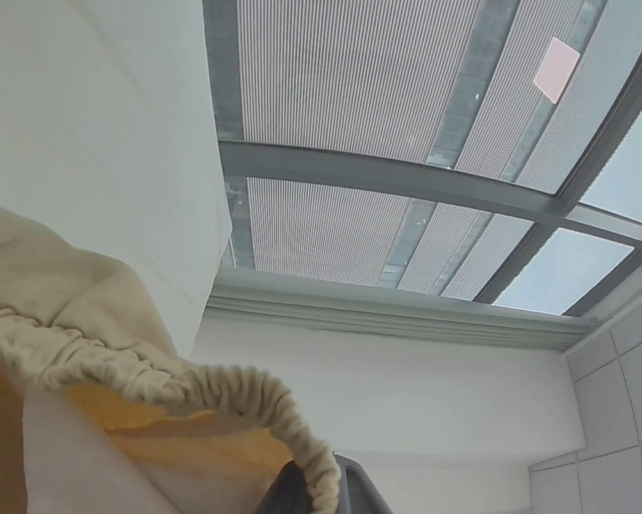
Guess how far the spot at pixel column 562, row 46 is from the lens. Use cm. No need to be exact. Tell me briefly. Approximately 93 centimetres.
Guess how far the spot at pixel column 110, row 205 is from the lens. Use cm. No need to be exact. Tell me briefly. Around 59 centimetres.
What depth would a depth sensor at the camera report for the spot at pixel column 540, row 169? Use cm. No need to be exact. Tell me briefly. About 138 centimetres from the camera.
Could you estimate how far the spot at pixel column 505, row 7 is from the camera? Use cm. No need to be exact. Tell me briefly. Roughly 88 centimetres from the viewpoint.
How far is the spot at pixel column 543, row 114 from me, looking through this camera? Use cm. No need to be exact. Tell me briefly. 116 centimetres from the camera.
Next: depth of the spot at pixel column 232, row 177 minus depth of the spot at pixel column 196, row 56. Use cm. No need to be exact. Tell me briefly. About 55 centimetres.
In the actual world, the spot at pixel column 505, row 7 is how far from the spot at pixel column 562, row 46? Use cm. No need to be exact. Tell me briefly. ~27 centimetres
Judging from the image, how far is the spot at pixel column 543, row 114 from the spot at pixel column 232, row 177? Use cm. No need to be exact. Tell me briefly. That's roughly 134 centimetres.
